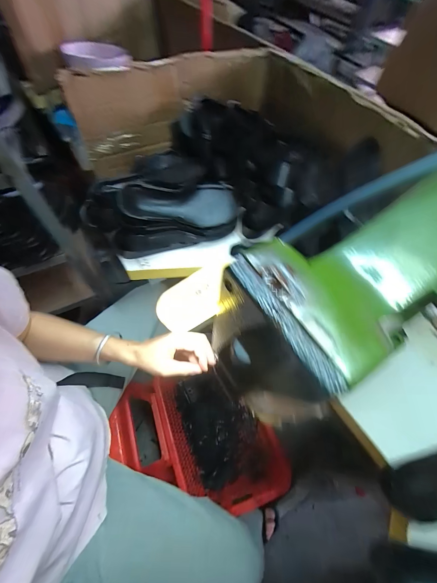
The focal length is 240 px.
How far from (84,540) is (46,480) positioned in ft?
0.507

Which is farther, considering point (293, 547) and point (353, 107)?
point (293, 547)

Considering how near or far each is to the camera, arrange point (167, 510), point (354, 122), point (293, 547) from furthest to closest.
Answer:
point (293, 547), point (354, 122), point (167, 510)

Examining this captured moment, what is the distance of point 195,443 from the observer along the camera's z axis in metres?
0.911

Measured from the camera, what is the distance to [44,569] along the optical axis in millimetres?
315

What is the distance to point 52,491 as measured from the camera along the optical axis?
31.0cm

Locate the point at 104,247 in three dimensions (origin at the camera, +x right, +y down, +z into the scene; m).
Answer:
(-0.600, -0.230, 1.258)

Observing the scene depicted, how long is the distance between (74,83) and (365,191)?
0.581 m

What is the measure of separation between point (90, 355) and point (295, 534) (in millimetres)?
916

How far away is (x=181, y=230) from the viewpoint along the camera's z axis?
514 millimetres

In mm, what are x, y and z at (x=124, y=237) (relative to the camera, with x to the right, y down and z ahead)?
(-185, -106, 471)

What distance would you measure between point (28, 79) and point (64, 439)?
1.146 m

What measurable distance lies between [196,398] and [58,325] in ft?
2.348

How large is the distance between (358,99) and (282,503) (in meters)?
1.164

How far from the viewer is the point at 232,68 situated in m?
0.558

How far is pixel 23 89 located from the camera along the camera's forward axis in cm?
85.6

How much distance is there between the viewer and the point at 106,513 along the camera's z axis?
0.413 m

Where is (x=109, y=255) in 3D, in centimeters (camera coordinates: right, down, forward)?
(-58.0, -19.1, 127.7)

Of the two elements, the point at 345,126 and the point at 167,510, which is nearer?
the point at 167,510

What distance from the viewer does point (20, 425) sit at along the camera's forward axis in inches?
9.97

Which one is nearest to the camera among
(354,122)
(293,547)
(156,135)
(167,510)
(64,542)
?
(64,542)

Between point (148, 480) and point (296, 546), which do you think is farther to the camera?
point (296, 546)

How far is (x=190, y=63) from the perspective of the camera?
0.532 m
